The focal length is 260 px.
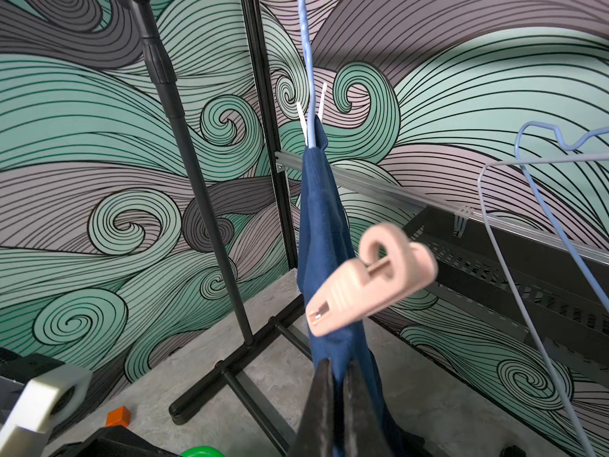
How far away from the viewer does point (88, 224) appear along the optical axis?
55.6cm

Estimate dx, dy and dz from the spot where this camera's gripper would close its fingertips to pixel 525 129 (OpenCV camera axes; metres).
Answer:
(0.291, -0.177, 0.220)

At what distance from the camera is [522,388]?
0.479 meters

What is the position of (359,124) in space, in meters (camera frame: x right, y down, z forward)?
(0.117, -0.200, 0.516)

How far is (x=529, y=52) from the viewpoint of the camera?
28.4cm

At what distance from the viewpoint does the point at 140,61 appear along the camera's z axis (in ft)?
1.704

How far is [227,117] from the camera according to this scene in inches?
25.82

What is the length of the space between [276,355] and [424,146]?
0.576 meters

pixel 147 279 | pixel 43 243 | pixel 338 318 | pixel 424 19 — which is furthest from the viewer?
pixel 147 279

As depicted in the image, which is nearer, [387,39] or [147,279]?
[387,39]

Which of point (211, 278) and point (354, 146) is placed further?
point (211, 278)

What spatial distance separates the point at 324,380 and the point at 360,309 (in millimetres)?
25

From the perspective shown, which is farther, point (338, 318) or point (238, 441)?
point (238, 441)

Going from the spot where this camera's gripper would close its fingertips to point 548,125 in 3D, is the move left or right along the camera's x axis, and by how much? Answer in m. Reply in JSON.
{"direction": "right", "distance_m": 0.303}

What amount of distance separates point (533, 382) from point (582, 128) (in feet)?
1.498

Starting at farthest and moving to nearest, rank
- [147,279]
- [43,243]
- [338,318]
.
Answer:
[147,279] → [43,243] → [338,318]

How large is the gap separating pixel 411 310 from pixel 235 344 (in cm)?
47.1

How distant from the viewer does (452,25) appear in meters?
0.334

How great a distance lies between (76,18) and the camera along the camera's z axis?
1.484 ft

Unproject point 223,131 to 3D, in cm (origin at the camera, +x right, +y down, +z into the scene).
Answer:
(-19.5, -22.4, 66.3)

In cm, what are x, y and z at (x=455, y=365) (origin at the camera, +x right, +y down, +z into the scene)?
(36.9, 31.1, 58.5)

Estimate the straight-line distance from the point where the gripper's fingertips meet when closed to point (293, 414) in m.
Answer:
0.570

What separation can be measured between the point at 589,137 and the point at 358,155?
1.190ft

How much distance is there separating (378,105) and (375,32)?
10.6cm

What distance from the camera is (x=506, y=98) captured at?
1.044 ft

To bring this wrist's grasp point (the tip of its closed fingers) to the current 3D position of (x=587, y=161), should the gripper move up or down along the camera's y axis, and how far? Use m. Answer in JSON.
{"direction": "up", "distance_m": 0.128}

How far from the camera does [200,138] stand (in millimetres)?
633
